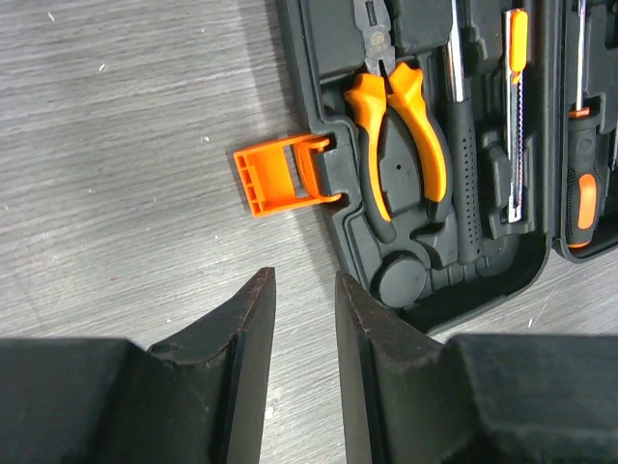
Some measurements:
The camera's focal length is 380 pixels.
Q: Should the gripper head right in the camera's view if it wants to get sideways closer to the black-and-orange screwdriver located at (582,174)?
A: yes
Q: Would shifting the gripper slightly leftward, as seen by the camera, bring it nearer to the black-and-orange screwdriver located at (582,174)?
A: no
Q: Is less or more of the black tool case located at (412,273) found on the photo's left half than on its right half?
A: less
